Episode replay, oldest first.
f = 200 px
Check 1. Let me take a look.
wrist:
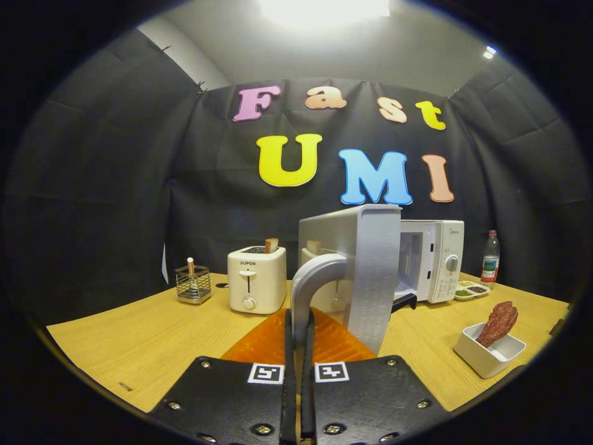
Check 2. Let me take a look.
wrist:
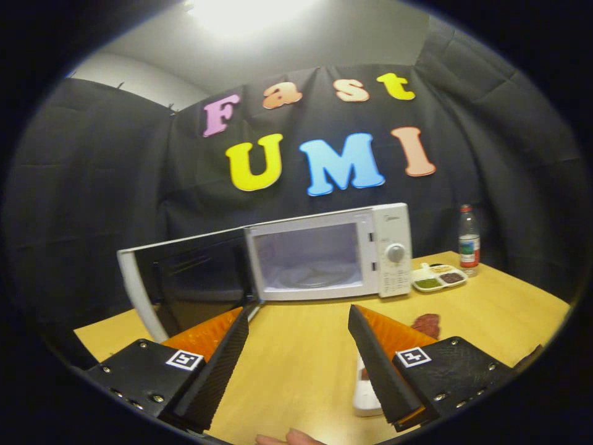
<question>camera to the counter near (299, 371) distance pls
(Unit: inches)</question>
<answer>About 8.7 inches</answer>
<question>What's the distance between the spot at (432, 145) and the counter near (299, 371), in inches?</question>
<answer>About 43.1 inches</answer>
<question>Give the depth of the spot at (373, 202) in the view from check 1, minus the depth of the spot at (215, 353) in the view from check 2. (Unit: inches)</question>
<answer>30.3 inches</answer>
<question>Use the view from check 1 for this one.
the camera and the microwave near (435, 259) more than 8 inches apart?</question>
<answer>Yes</answer>
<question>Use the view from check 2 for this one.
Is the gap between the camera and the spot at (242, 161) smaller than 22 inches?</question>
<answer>No</answer>
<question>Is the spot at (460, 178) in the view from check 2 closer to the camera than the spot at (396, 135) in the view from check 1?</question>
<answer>Yes</answer>
